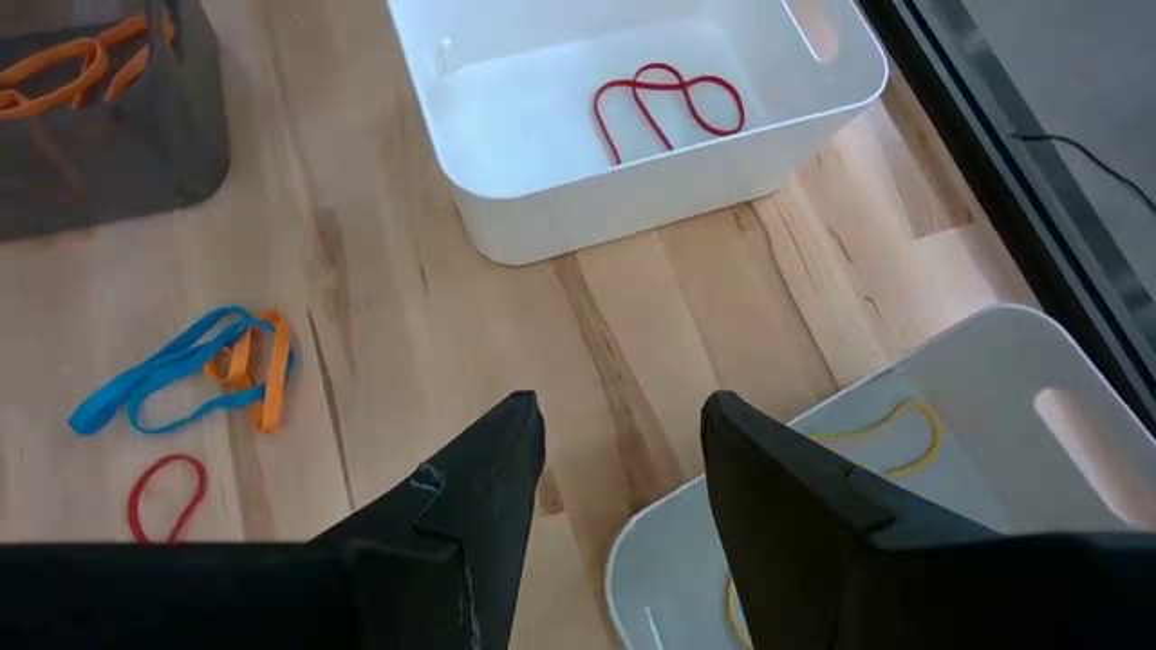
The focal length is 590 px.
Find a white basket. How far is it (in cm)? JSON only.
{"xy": [512, 60], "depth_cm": 32.8}
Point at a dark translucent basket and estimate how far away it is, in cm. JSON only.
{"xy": [114, 161], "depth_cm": 24.4}
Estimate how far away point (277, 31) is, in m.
0.328
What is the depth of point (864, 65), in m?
0.258
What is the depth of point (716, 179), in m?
0.270
